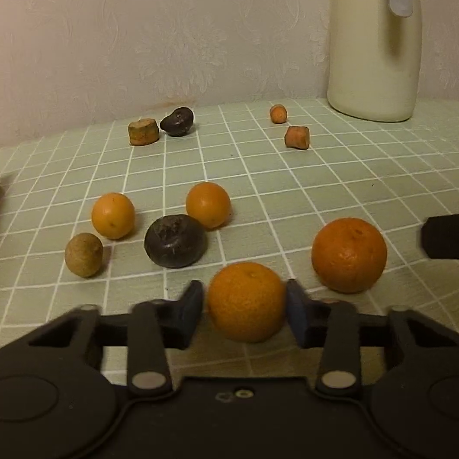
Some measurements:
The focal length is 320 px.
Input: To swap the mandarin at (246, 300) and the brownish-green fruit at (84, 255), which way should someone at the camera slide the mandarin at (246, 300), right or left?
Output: left
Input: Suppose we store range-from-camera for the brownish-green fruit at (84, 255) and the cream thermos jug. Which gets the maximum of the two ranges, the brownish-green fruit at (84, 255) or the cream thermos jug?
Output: the cream thermos jug
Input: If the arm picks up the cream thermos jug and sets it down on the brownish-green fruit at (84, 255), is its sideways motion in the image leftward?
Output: yes
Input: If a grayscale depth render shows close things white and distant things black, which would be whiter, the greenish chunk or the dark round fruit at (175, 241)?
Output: the dark round fruit
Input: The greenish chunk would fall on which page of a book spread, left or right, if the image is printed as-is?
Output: left
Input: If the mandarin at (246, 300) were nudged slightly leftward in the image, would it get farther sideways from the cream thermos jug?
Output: yes
